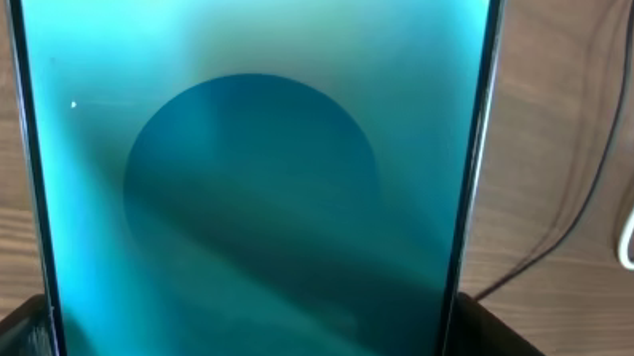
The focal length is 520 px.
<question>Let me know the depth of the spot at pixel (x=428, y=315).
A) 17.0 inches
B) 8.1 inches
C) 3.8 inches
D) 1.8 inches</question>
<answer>C</answer>
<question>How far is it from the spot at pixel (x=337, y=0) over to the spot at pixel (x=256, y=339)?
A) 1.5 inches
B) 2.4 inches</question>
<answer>B</answer>
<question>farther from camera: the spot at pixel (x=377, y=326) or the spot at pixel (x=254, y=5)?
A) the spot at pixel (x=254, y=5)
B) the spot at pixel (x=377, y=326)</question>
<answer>B</answer>
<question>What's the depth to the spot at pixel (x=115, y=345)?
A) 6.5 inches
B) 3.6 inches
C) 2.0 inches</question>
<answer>B</answer>
